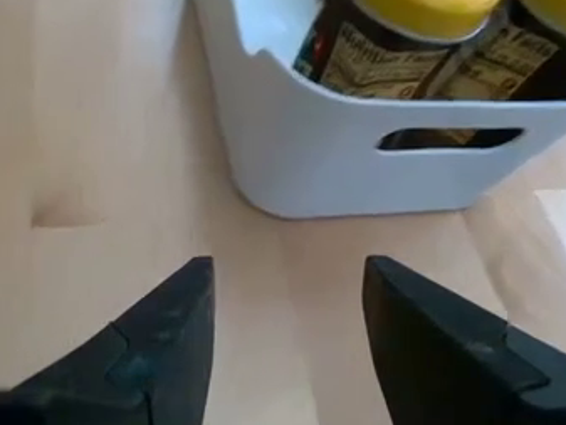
the white tray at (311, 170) distance from fingertips (centimeters)	9
